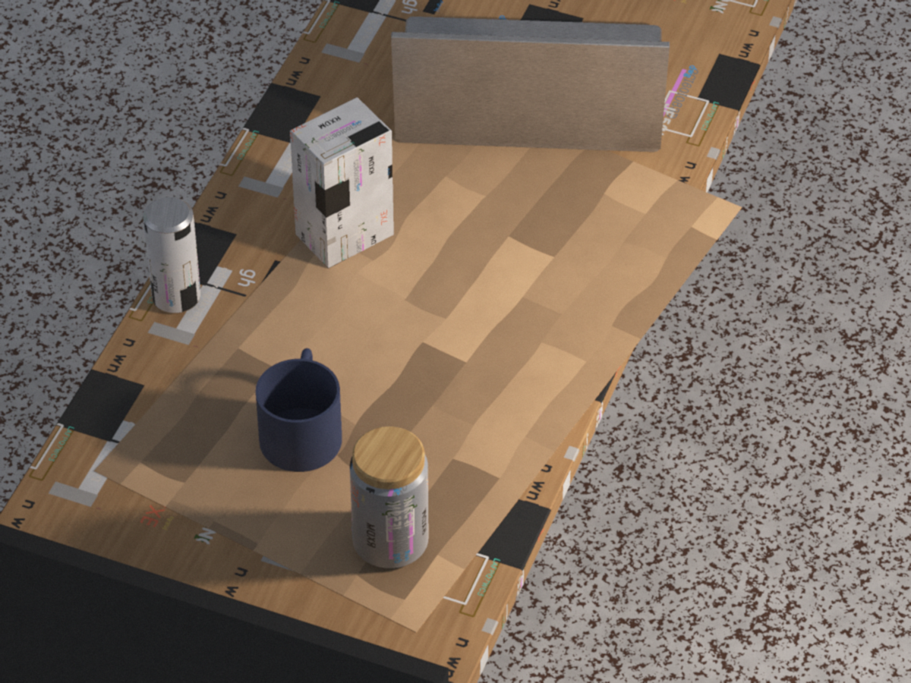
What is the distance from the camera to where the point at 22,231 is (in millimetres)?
4354

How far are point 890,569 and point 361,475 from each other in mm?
1259

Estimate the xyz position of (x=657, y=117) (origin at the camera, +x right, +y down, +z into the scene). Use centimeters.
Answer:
(22.7, -25.2, 332.6)

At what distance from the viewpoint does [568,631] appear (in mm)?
3872

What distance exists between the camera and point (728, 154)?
4465 millimetres

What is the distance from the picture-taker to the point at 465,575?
2981mm

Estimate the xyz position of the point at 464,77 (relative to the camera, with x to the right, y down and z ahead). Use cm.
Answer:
(1.1, -29.4, 328.2)

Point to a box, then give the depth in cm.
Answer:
(342,182), 318.1 cm

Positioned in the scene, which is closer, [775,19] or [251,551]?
[251,551]

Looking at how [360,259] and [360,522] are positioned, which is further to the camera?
[360,259]

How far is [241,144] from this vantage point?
11.132 ft

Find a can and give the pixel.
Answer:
(171, 254)

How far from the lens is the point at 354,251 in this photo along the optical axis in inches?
128.81

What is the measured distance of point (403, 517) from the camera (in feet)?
9.59

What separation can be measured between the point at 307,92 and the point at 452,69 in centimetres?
24.7

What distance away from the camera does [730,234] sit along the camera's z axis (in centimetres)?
435.3

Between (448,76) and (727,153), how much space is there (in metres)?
1.25

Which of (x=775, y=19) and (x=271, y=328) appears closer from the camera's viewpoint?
(x=271, y=328)

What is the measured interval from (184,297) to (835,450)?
1.22 m
